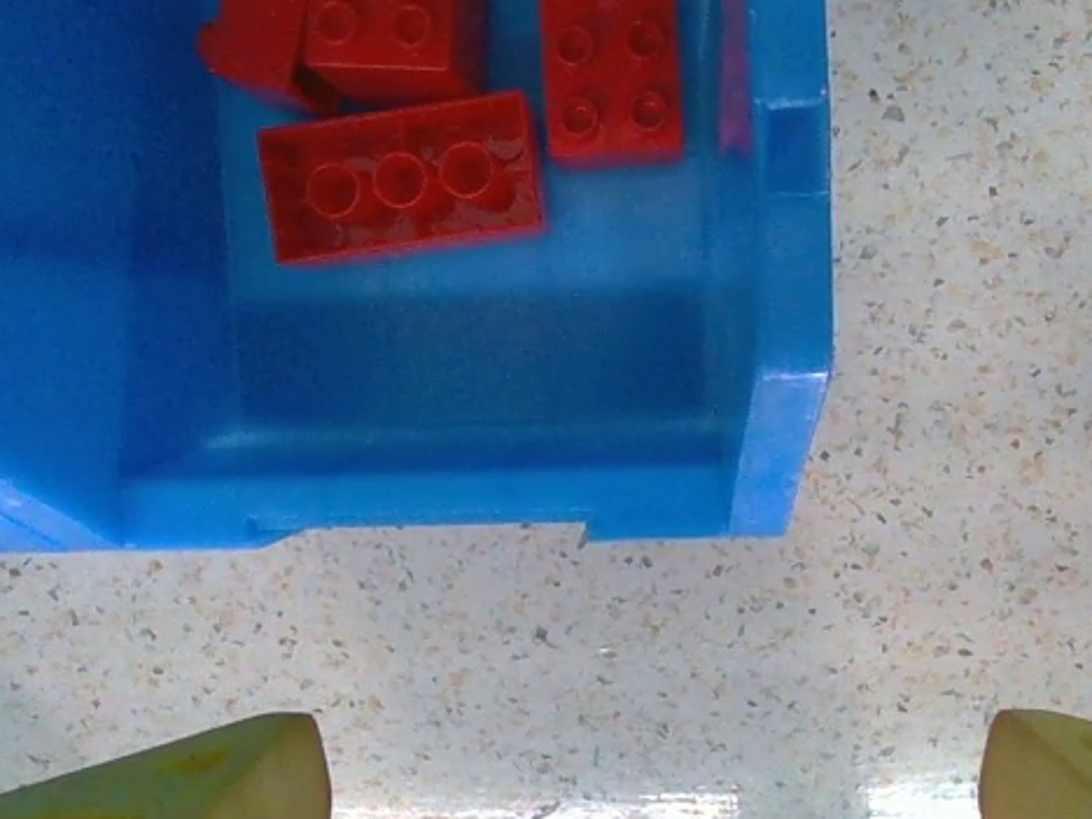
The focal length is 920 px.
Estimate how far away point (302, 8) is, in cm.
20.0
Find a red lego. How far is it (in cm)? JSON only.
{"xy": [612, 50], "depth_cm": 21.0}
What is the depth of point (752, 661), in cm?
24.6
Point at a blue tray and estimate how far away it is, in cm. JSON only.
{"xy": [113, 376], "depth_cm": 18.7}
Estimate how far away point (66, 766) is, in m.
0.258
